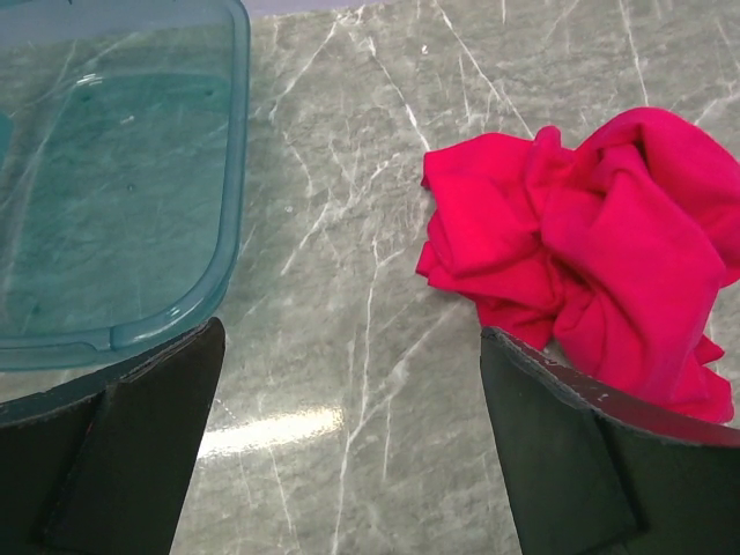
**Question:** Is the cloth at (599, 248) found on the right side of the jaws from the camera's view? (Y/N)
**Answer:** Y

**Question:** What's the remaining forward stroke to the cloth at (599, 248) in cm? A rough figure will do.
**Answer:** approx. 13 cm

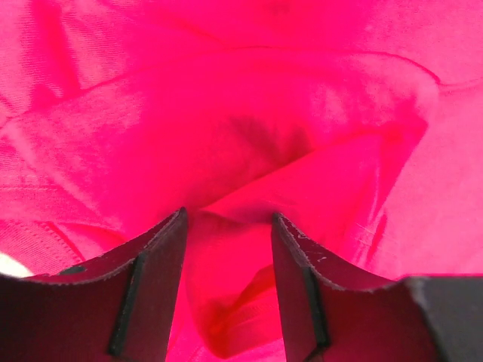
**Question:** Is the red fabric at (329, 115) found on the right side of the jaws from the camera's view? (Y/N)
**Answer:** Y

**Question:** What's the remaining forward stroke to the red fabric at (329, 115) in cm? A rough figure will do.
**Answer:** approx. 4 cm

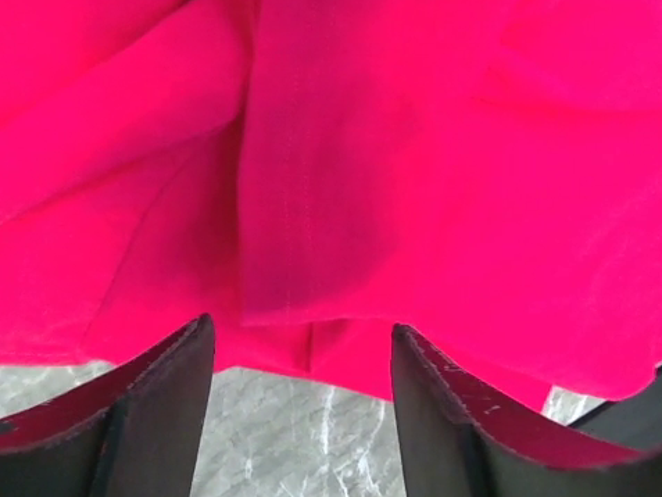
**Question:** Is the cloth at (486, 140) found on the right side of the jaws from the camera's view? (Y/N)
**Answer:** Y

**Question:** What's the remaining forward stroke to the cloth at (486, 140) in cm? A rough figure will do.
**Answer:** approx. 9 cm

